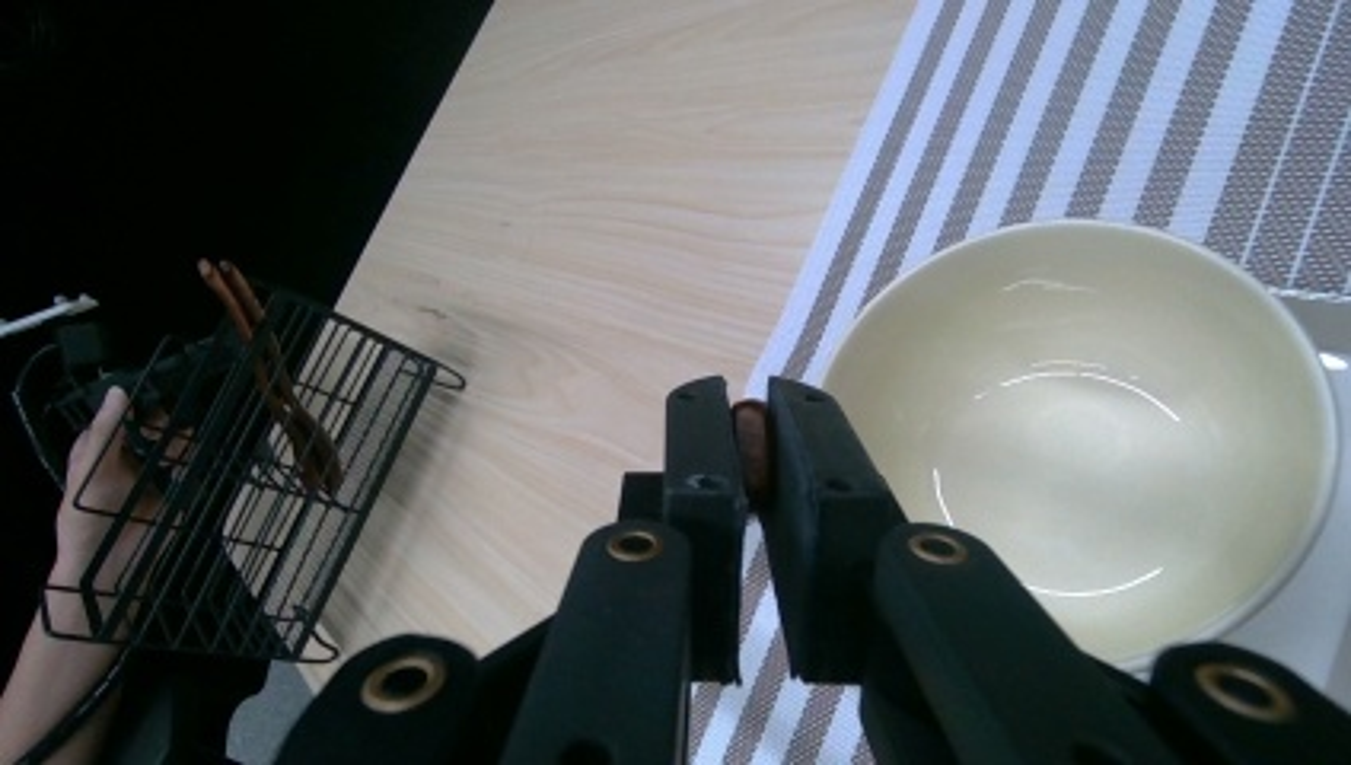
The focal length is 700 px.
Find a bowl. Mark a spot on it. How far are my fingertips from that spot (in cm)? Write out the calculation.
Where the fingertips would meet: pixel (729, 423), depth ~ 11.2 cm
Bowl: pixel (1075, 380), depth ~ 22.1 cm
Ahead = object depth - fingertip depth = 22.1 - 11.2 = 10.9 cm
Right of the fingertips ~ 12.0 cm
Down from the fingertips ~ -0.7 cm
Distance = sqrt(ahead**2 + right**2 + down**2) = sqrt(10.9**2 + 12.0**2 + (-0.7)**2) = 16.2 cm
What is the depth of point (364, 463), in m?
0.517
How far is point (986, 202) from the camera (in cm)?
28.2
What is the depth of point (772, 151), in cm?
37.0
